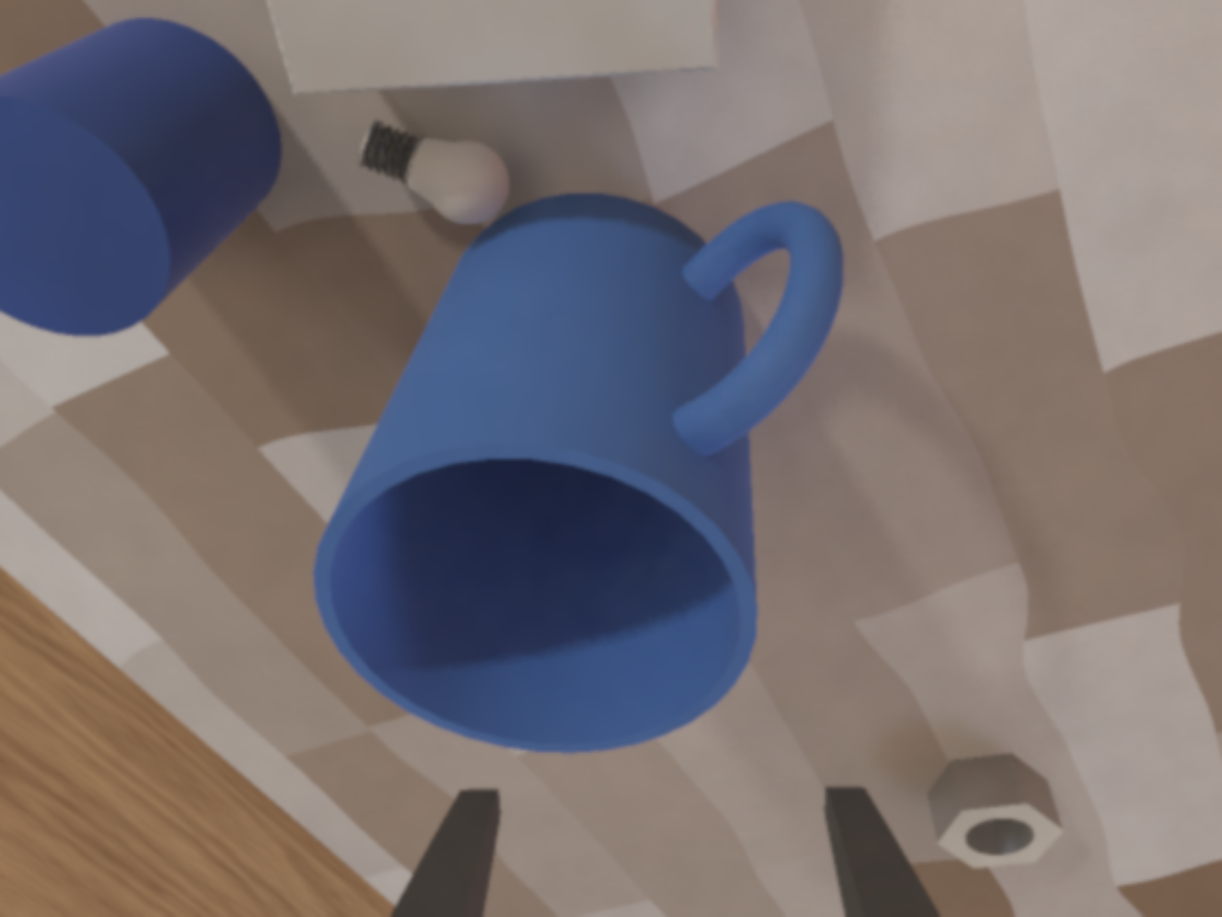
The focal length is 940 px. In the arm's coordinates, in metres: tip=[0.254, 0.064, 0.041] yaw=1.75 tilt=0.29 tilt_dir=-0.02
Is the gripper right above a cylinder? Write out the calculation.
Cylinder: at (104, 174)
Where the gripper would land: (688, 294)
Offset right in the image: about -0.107 m
Offset up in the image: about 0.052 m
Image right, in the arm's axes = (cos(yaw), sin(yaw)) = (cos(1.75), sin(1.75)) = (-0.178, 0.984)
Image up, in the arm's axes = (-sin(yaw), cos(yaw)) = (-0.984, -0.178)
Move = offset right * image right + offset up * image up = -0.107 * (-0.178, 0.984) + 0.052 * (-0.984, -0.178) = (-0.032, -0.115) m
Target = tip + move = (0.254, 0.064) + (-0.032, -0.115) = (0.222, -0.051) m
Length of the move = sqrt((-0.032)^2 + (-0.115)^2) = 0.119 m
Lined up (within 0.02 m)? 0.119 >= 0.02, so no
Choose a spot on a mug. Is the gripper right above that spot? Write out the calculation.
Mug: at (560, 551)
Where the gripper would land: (688, 294)
Offset right in the image: about -0.031 m
Offset up in the image: about -0.052 m
Image right, in the arm's axes = (cos(yaw), sin(yaw)) = (cos(1.75), sin(1.75)) = (-0.178, 0.984)
Image up, in the arm's axes = (-sin(yaw), cos(yaw)) = (-0.984, -0.178)
Move = offset right * image right + offset up * image up = -0.031 * (-0.178, 0.984) + (-0.052) * (-0.984, -0.178) = (0.057, -0.021) m
Target = tip + move = (0.254, 0.064) + (0.057, -0.021) = (0.311, 0.043) m
Length of the move = sqrt(0.057^2 + (-0.021)^2) = 0.061 m
Lined up (within 0.02 m)? 0.061 >= 0.02, so no
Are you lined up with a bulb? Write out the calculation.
Bulb: at (439, 172)
Where the gripper would land: (688, 294)
Offset right in the image: about -0.056 m
Offset up in the image: about 0.037 m
Image right, in the arm's axes = (cos(yaw), sin(yaw)) = (cos(1.75), sin(1.75)) = (-0.178, 0.984)
Image up, in the arm's axes = (-sin(yaw), cos(yaw)) = (-0.984, -0.178)
Move = offset right * image right + offset up * image up = -0.056 * (-0.178, 0.984) + 0.037 * (-0.984, -0.178) = (-0.026, -0.062) m
Target = tip + move = (0.254, 0.064) + (-0.026, -0.062) = (0.228, 0.002) m
Length of the move = sqrt((-0.026)^2 + (-0.062)^2) = 0.067 m
Lined up (within 0.02 m)? 0.067 >= 0.02, so no
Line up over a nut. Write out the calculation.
Nut: at (986, 797)
Where the gripper would land: (688, 294)
Offset right in the image: about 0.108 m
Offset up in the image: about -0.195 m
Image right, in the arm's axes = (cos(yaw), sin(yaw)) = (cos(1.75), sin(1.75)) = (-0.178, 0.984)
Image up, in the arm's axes = (-sin(yaw), cos(yaw)) = (-0.984, -0.178)
Move = offset right * image right + offset up * image up = 0.108 * (-0.178, 0.984) + (-0.195) * (-0.984, -0.178) = (0.173, 0.141) m
Target = tip + move = (0.254, 0.064) + (0.173, 0.141) = (0.427, 0.205) m
Length of the move = sqrt(0.173^2 + 0.141^2) = 0.223 m
Lined up before the move (within 0.02 m)? 0.223 >= 0.02, so no
